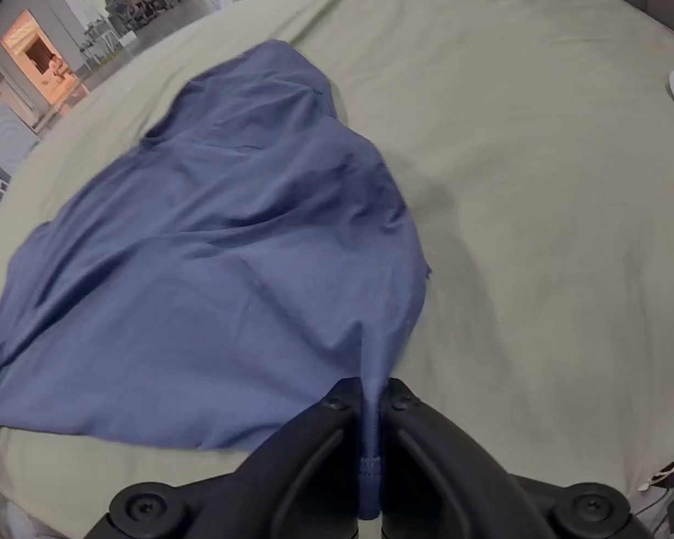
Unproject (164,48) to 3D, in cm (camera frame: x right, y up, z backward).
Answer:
(-49.1, 59.0, -62.7)

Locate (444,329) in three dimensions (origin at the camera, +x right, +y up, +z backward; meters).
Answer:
(0.055, -0.032, -0.152)

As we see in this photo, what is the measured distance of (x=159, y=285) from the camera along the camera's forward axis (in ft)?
0.66

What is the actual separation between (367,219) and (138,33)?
6783 mm

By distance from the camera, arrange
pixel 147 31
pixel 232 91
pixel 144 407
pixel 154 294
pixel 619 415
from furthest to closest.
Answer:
pixel 147 31
pixel 232 91
pixel 154 294
pixel 144 407
pixel 619 415

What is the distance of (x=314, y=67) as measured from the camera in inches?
11.49

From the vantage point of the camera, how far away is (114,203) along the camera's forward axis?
27.9cm

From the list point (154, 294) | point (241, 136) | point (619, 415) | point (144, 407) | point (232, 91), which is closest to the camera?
point (619, 415)

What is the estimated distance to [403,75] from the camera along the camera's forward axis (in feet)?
0.84

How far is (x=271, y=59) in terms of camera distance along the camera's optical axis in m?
0.32

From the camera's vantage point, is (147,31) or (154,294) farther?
(147,31)

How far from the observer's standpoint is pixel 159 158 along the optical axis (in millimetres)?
289

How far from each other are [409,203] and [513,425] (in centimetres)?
14.2

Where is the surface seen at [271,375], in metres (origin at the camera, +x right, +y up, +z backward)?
(-0.035, -0.055, -0.155)

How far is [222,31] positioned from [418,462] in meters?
0.76

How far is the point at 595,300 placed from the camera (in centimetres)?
13.2

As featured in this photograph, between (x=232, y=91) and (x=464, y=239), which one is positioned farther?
(x=232, y=91)

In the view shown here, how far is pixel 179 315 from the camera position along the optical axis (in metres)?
0.19

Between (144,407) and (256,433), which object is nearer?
(256,433)

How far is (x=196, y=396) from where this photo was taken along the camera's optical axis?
16.0 centimetres

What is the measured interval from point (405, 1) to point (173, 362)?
53.3cm

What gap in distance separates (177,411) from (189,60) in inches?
23.65

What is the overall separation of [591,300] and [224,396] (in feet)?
0.69
